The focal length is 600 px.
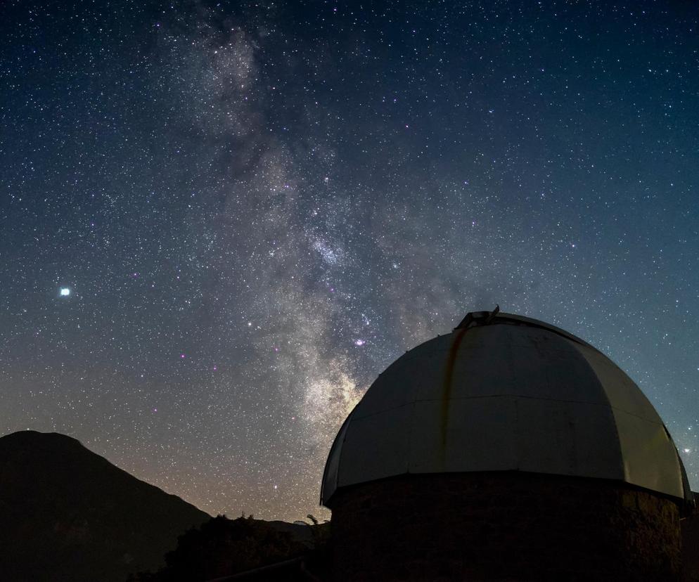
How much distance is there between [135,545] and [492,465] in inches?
2221

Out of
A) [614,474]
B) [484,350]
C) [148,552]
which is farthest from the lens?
[148,552]

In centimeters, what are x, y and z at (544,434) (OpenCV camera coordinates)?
(264, 194, 817)

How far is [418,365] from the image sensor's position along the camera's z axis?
994 centimetres

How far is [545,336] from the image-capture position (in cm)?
997

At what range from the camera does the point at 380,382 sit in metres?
10.5

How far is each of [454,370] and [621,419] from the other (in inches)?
96.1

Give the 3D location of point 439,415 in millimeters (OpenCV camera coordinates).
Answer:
(1303, 1800, 8711)

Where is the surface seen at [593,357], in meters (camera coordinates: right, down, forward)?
(3.94, 1.07, 9.77)

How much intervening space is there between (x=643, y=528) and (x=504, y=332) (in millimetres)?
3420

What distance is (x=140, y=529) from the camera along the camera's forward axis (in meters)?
58.2

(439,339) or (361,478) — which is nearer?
(361,478)

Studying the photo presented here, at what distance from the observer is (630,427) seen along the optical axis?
28.3 ft

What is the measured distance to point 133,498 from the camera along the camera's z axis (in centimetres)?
6319

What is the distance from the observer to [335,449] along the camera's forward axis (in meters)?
10.4

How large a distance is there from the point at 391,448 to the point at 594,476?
2768 mm

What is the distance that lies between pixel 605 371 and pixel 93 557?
5596 centimetres

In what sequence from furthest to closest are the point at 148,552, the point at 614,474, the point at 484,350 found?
the point at 148,552, the point at 484,350, the point at 614,474

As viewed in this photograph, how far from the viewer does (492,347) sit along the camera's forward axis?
955 cm

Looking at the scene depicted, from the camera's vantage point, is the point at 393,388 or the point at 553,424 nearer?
the point at 553,424

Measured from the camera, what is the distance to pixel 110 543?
5562cm

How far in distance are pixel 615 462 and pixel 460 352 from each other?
2.73m

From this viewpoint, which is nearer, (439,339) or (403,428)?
(403,428)
